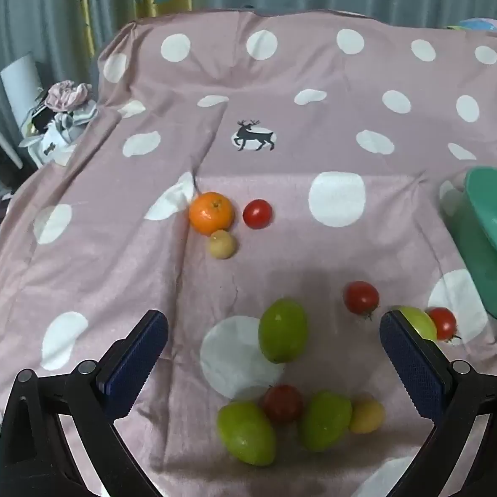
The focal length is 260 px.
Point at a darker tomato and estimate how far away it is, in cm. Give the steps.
Pixel: (257, 214)
Edge pixels: (242, 214), (272, 214)
Span in pixels = 272 - 242 = 30 px
Physical span ~ 3.1 cm
Depth = focal length * physical span / span in pixels = 260 * 3.1 / 30 = 26.9 cm
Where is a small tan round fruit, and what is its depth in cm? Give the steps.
Pixel: (222, 244)
Edge pixels: (207, 244), (236, 244)
Span in pixels = 236 - 207 = 29 px
Physical span ~ 2.7 cm
Depth = focal length * physical span / span in pixels = 260 * 2.7 / 29 = 24.2 cm
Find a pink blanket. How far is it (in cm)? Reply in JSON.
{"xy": [376, 117], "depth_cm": 43.8}
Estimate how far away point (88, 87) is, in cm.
45.8
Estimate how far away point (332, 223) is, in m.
0.28
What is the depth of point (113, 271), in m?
0.22
